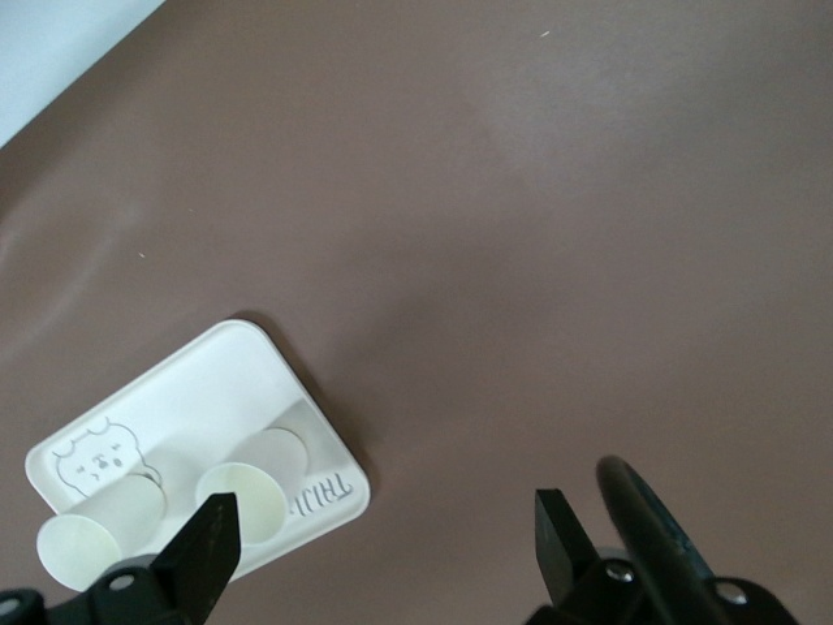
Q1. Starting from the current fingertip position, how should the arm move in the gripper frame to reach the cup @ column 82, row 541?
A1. 0.27 m to the left, 0.16 m down and 0.24 m forward, relative to the hand.

